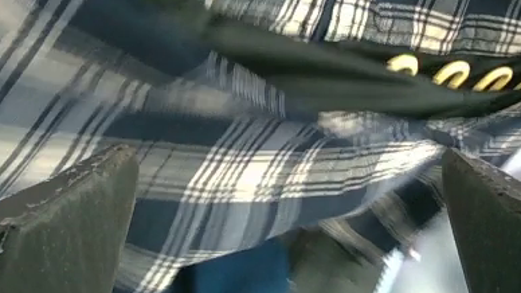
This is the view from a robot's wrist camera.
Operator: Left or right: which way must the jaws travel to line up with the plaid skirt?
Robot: Left.
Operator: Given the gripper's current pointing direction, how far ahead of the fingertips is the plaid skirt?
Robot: 2.4 in.
